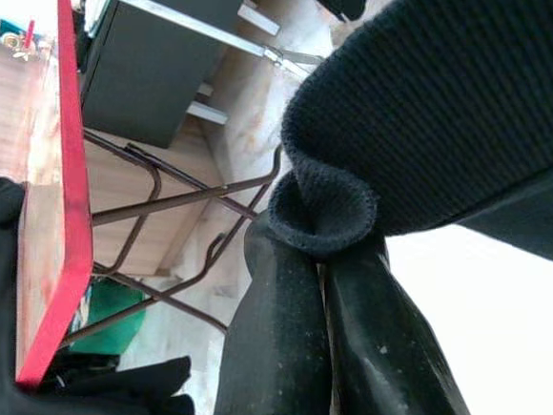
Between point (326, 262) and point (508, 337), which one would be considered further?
point (508, 337)

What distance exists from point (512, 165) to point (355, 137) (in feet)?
0.097

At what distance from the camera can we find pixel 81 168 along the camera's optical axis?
36.9 cm

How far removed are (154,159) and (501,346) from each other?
73.9cm

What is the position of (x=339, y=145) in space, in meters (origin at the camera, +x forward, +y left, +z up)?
(0.074, -0.012, 0.012)

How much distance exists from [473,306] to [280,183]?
2.523 feet

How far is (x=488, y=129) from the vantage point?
0.222 ft

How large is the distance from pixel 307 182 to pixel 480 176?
0.110ft

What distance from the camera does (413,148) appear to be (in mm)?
72

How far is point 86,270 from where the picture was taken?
11.70 inches

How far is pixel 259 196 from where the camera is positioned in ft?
3.550

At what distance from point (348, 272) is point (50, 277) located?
31.8cm

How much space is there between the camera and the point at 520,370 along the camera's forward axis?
643 millimetres

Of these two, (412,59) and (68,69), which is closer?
(412,59)

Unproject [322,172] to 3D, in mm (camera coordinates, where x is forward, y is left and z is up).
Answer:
(69, -8, 6)

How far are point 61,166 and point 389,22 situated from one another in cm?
36.2

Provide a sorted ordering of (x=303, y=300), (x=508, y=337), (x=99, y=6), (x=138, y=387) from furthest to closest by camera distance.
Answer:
(x=99, y=6) → (x=508, y=337) → (x=138, y=387) → (x=303, y=300)

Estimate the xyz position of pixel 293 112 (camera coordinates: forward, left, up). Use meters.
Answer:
(0.071, -0.003, 0.017)

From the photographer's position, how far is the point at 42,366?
35.5cm

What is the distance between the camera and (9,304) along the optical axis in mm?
429

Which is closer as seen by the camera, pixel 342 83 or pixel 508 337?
pixel 342 83

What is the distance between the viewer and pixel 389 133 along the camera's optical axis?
7.1 centimetres

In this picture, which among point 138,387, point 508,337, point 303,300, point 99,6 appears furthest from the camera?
point 99,6
